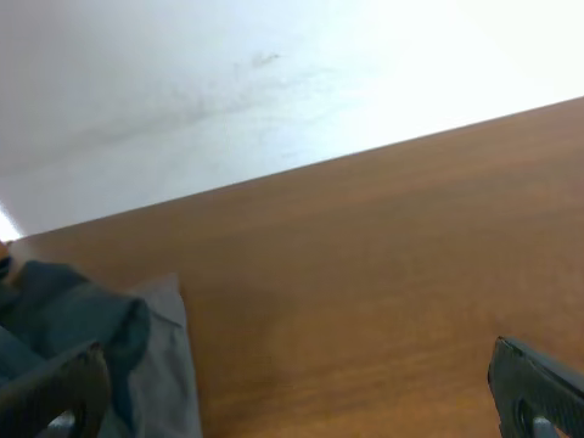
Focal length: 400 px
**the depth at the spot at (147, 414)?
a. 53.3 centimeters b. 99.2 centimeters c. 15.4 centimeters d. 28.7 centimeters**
d

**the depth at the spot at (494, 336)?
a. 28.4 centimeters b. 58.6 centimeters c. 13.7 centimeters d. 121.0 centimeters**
a

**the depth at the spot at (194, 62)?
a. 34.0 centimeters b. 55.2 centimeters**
b

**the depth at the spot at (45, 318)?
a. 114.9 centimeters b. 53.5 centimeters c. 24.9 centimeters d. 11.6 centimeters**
c

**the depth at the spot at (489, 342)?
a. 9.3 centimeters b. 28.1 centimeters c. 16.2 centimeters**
b

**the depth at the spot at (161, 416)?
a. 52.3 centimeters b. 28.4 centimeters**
b

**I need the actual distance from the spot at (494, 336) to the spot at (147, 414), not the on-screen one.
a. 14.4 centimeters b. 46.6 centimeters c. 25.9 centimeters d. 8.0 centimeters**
c

